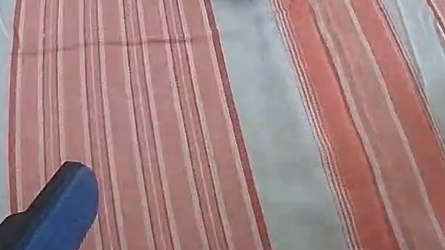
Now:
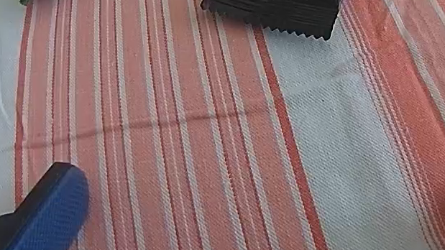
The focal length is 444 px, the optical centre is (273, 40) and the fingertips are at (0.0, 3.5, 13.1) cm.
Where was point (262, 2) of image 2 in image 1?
out of view
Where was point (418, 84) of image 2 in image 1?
[318, 36]
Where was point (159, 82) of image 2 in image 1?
[129, 15]
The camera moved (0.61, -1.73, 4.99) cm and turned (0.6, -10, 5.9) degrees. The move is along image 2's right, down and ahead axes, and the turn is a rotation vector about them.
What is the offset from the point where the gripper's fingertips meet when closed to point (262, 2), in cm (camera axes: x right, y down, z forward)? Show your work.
Same point in image 1: out of view, so can't triangulate
Depth by eye: about 13.7 cm
Right of the camera = (x - centre x) * depth / focal length = (262 - 273) * 13.7 / 444 = -0.3 cm
Down from the camera = (y - centre y) * depth / focal length = (2 - 40) * 13.7 / 444 = -1.2 cm
Offset = (right, down, depth) - fingertips = (-0.3, -1.2, 13.7) - (0.0, 3.5, 13.1) = (-0.3, -4.7, 0.6) cm
If I closed now, would that point be between the fingertips? no
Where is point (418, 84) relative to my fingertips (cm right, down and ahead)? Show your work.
Same point in image 1: (318, 36)
Lens distortion: small
With the camera's turn undone = (318, 36) rotated by (-0.6, 10, -5.9) degrees = (398, 32)
Parallax in y = 32 - 84 = -52 px
Pixels from centre = 32 - 40 = -8 px
Depth = (focal length * move down - pixels from centre * move ahead) / parallax = (444 * (-1.73) - (-8) * 4.99) / (-52) = (-768.12 - (-39.92)) / (-52) = -728.2 / (-52) = 14.0 cm
Right of the camera: about 4.8 cm
Down from the camera: about 1.4 cm
Offset = (right, down, depth) - fingertips = (4.8, 1.4, 14.0) - (0.0, 3.5, 13.1) = (4.8, -2.1, 0.9) cm
If I closed now, would that point be between the fingertips? maybe
